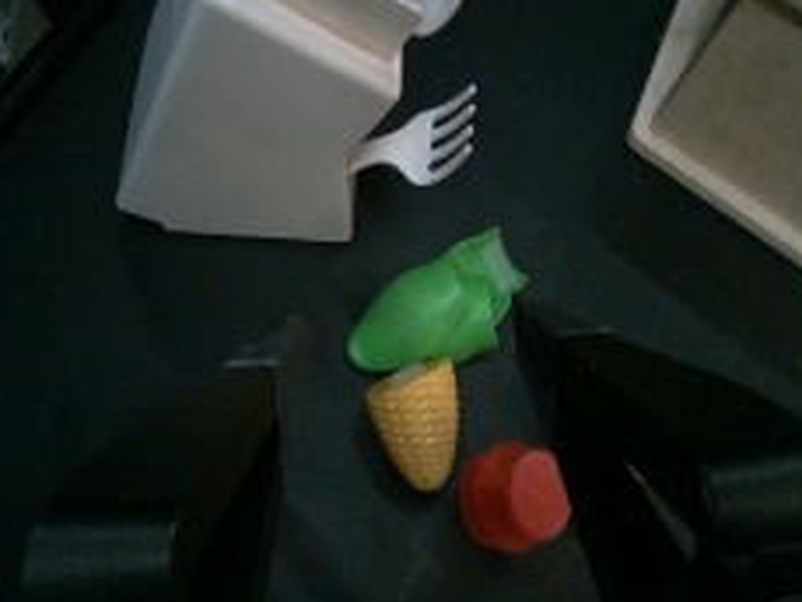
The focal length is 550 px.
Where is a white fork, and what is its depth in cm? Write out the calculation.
Location: (429, 134)
Edges: (408, 122), (440, 181)
Span in the image = √((440 - 408)² + (181 - 122)²) = 67 px
Real span ≈ 2.3 cm
Depth = focal length × real span / span in the image = 550 × 2.3 / 67 = 18.9 cm
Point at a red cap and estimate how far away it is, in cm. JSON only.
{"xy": [513, 498], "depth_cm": 17.0}
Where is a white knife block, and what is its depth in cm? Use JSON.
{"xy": [250, 22], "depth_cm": 14.9}
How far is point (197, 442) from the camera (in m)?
0.087
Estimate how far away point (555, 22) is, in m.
0.305
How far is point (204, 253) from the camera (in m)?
0.264
